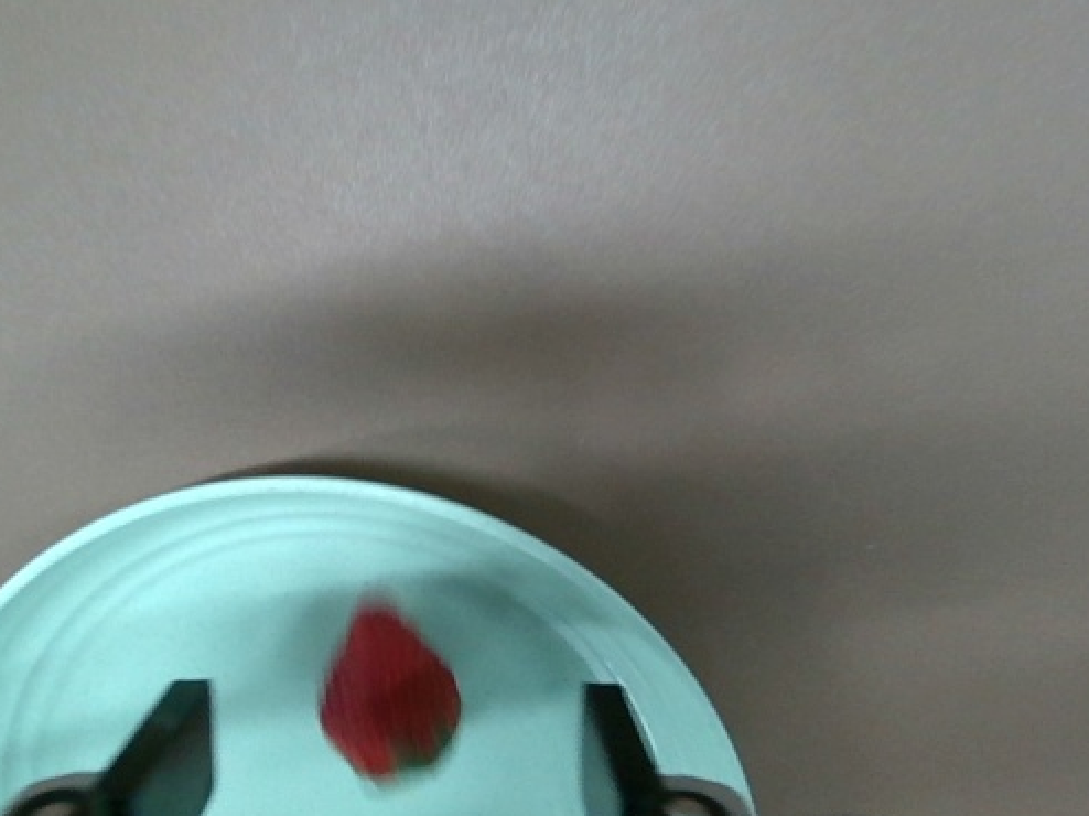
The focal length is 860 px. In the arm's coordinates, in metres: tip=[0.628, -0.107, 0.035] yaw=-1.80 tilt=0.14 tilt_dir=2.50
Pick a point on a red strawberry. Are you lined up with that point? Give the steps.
Red strawberry: at (391, 706)
Where the gripper would land: (408, 659)
Error right in the image ≈ -0.003 m
Error up in the image ≈ -0.007 m
Image right, in the arm's axes = (cos(yaw), sin(yaw)) = (cos(-1.80), sin(-1.80)) = (-0.227, -0.974)
Image up, in the arm's axes = (-sin(yaw), cos(yaw)) = (0.974, -0.227)
Move = error right × image right + error up × image up = -0.003 × (-0.227, -0.974) + (-0.007) × (0.974, -0.227) = (-0.006, 0.005) m
Target = tip + move = (0.628, -0.107) + (-0.006, 0.005) = (0.622, -0.102) m
Distance to move = √((-0.006)² + 0.005²) = 0.008 m
Lined up (within 0.02 m)? 0.008 < 0.02, so yes
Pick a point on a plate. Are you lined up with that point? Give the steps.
Plate: at (225, 583)
Where the gripper would land: (408, 659)
Error right in the image ≈ -0.044 m
Error up in the image ≈ 0.012 m
Image right, in the arm's axes = (cos(yaw), sin(yaw)) = (cos(-1.80), sin(-1.80)) = (-0.227, -0.974)
Image up, in the arm's axes = (-sin(yaw), cos(yaw)) = (0.974, -0.227)
Move = error right × image right + error up × image up = -0.044 × (-0.227, -0.974) + 0.012 × (0.974, -0.227) = (0.022, 0.040) m
Target = tip + move = (0.628, -0.107) + (0.022, 0.040) = (0.650, -0.067) m
Distance to move = √(0.022² + 0.040²) = 0.046 m
Lined up (within 0.02 m)? 0.046 ≥ 0.02, so no
